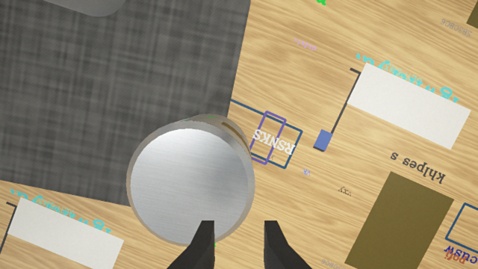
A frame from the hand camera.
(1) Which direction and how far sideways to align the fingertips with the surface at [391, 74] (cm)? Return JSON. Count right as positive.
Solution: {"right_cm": 13.7}
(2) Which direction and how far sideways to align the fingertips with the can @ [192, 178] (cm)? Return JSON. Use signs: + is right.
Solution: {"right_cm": -2.6}
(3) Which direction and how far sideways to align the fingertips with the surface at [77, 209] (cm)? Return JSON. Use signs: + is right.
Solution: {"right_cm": -15.4}
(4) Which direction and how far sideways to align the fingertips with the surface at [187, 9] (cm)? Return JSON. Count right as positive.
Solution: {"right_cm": -4.6}
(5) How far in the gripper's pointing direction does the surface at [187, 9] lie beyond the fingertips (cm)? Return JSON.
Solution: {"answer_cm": 15.7}
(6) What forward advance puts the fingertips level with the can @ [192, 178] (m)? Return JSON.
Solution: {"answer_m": 0.038}
